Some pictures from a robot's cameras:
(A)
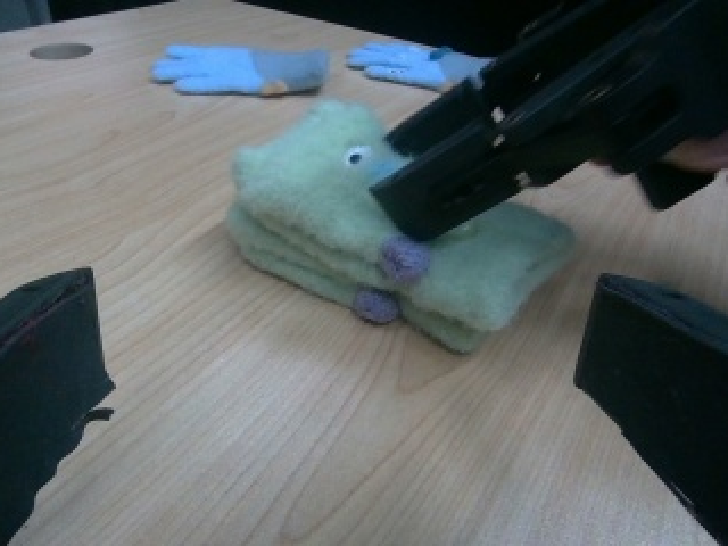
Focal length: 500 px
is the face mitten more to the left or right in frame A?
left

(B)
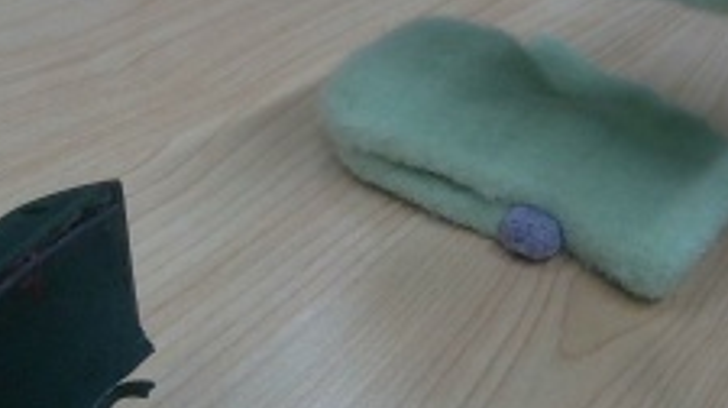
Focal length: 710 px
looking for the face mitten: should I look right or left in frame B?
right

